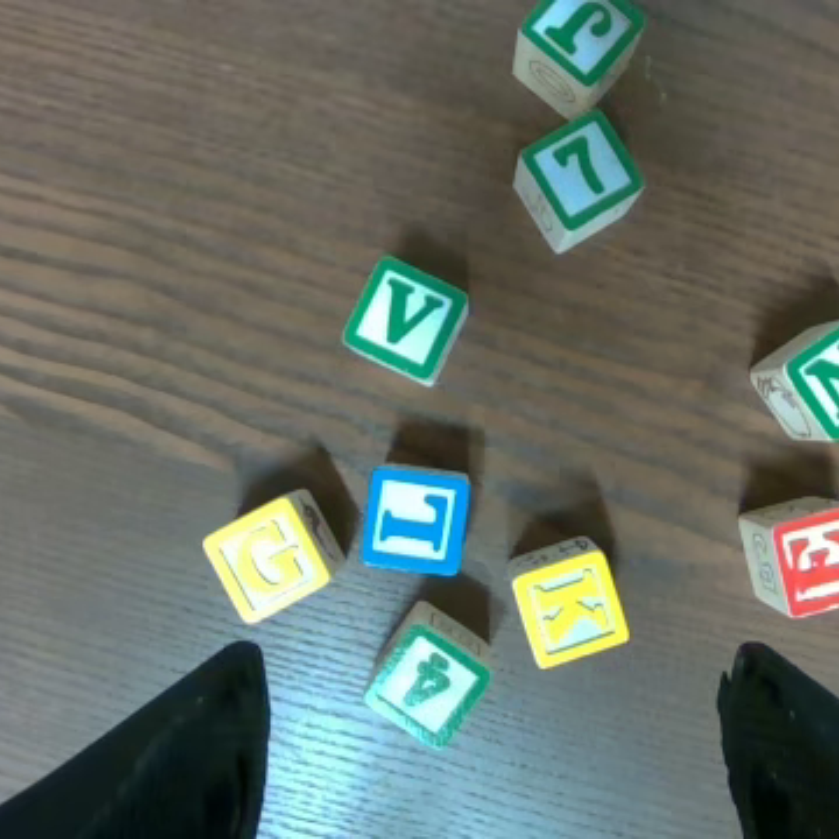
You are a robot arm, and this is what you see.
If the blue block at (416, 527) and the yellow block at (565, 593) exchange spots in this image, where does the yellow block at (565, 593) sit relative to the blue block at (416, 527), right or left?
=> Left.
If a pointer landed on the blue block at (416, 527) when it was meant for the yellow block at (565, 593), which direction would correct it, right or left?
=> Right.
